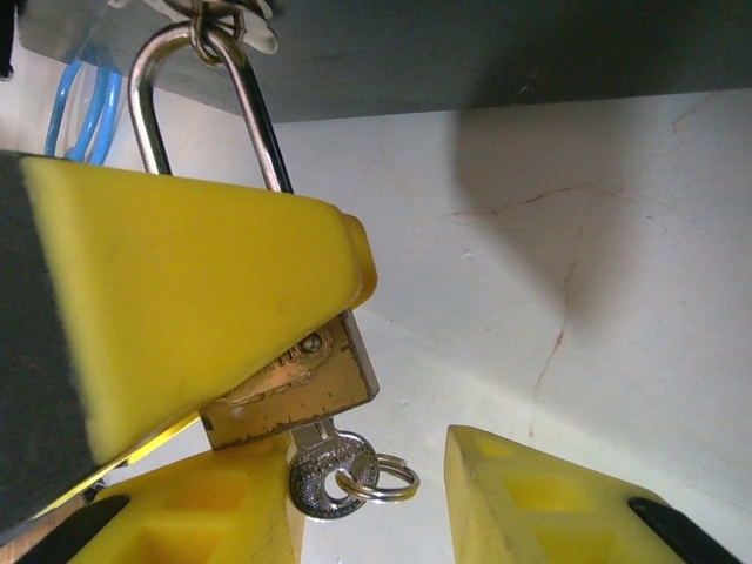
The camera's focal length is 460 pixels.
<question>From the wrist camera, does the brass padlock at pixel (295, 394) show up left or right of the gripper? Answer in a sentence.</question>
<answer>Pretty sure it's left.</answer>
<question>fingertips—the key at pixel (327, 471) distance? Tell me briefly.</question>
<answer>Around 1.9 centimetres to the key at pixel (327, 471).</answer>
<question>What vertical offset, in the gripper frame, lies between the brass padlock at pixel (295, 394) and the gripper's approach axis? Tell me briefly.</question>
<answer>A correction of 2.4 centimetres up.</answer>
